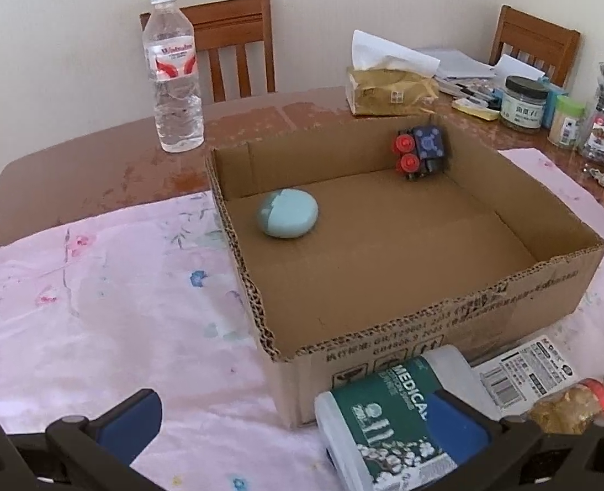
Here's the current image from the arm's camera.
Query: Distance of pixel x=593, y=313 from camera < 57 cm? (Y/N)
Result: Y
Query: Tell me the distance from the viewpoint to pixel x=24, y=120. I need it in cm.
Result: 107.7 cm
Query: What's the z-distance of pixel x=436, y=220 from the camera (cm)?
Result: 36.6 cm
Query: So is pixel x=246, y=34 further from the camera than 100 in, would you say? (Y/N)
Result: N
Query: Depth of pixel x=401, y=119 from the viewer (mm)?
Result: 413 mm
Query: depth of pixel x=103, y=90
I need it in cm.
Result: 113.4 cm
